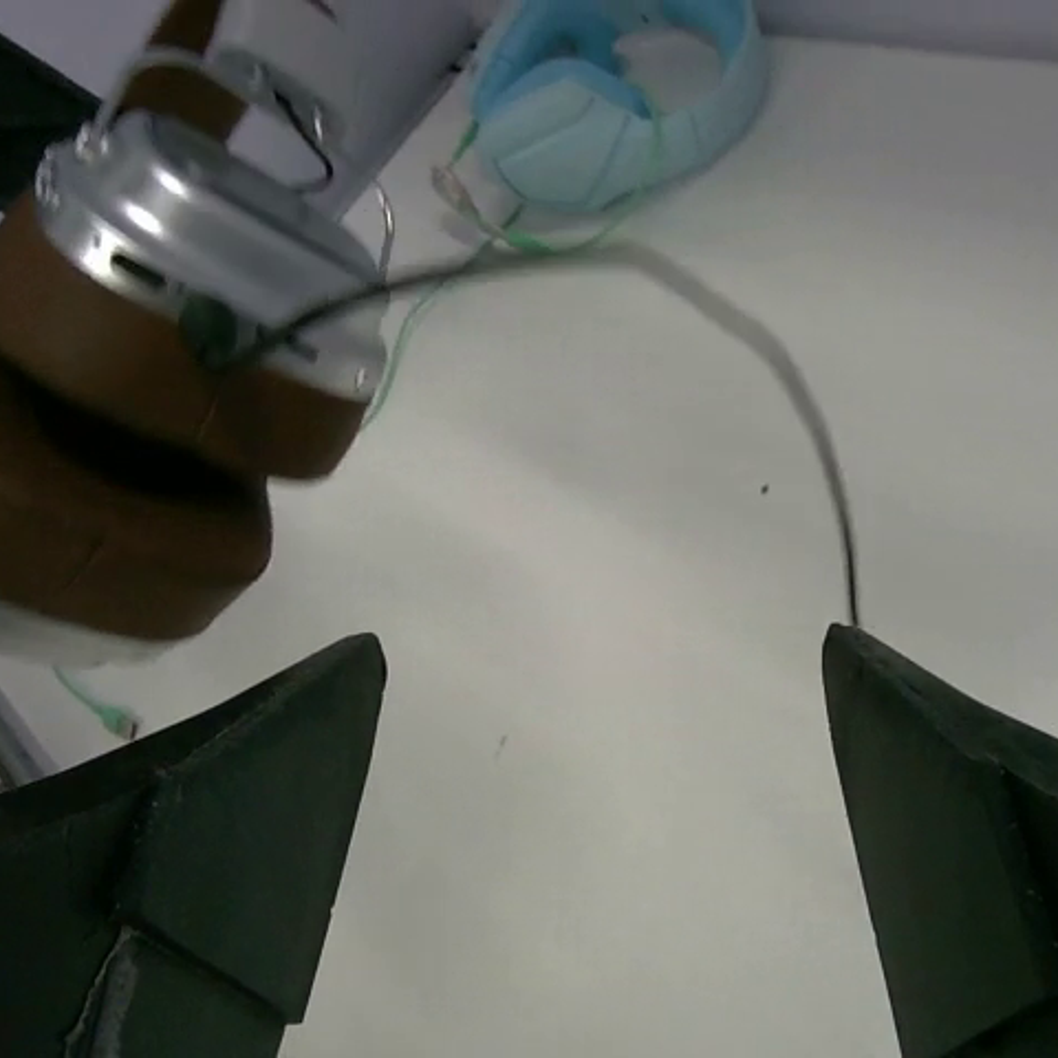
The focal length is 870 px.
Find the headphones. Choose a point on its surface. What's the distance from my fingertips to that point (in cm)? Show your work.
Where the fingertips would meet: at (601, 648), depth ≈ 14.9 cm
Headphones: at (571, 137), depth ≈ 54.1 cm
Forward = object depth − fingertip depth = 54.1 − 14.9 = 39.2 cm
Right of the fingertips ≈ -3.2 cm
Down from the fingertips ≈ -26.7 cm
Distance = √(forward² + right² + down²) = √(39.2² + (-3.2)² + (-26.7)²) = 47.5 cm
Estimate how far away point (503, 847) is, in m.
0.425
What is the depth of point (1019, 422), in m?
0.422
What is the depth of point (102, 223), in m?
0.155
